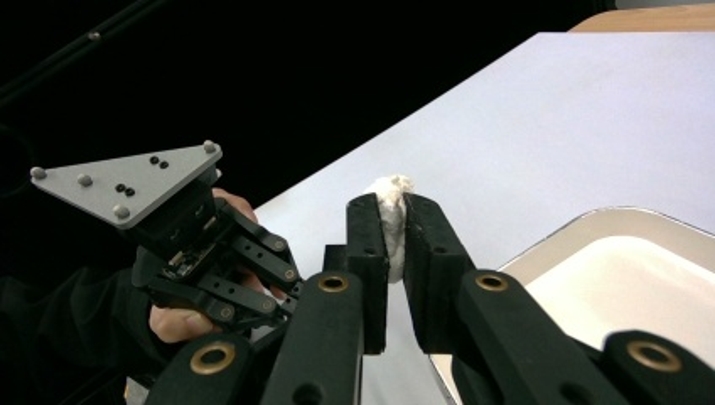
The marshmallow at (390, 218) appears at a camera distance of 10 centimeters.
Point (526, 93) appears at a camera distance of 42 centimeters.
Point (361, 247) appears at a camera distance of 8 centimeters.
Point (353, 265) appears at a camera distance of 8 centimeters.
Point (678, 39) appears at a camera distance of 36 centimeters.
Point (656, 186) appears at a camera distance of 24 centimeters.
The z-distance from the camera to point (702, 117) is 26 centimeters.
